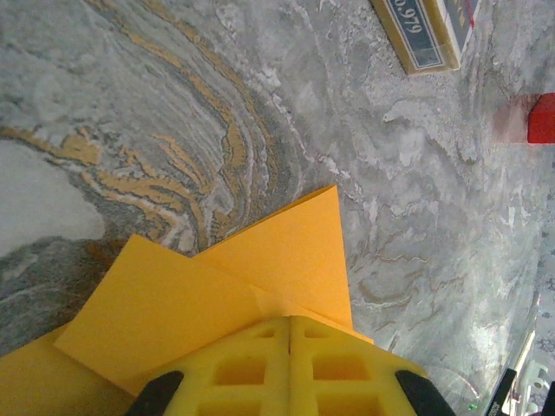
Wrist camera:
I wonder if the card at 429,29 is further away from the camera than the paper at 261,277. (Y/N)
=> Y
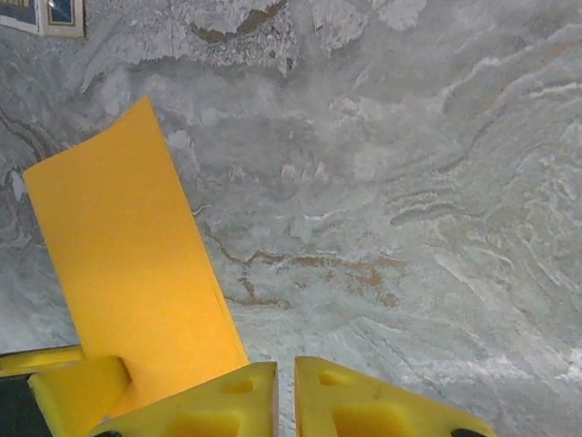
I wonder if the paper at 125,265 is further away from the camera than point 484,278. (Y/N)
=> Y
